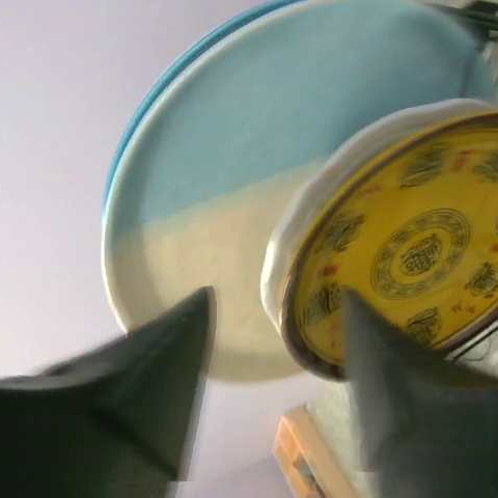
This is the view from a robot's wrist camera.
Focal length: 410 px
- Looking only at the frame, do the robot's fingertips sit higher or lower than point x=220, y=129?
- In the frame, the robot's fingertips appear lower than point x=220, y=129.
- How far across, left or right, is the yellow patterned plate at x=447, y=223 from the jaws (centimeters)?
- Should be 7.9 centimeters to the right.
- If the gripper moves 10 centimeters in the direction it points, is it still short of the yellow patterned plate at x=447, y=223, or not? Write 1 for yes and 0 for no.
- 0
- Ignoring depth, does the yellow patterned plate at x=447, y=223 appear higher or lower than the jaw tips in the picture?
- In the picture, the yellow patterned plate at x=447, y=223 appears higher than the jaw tips.
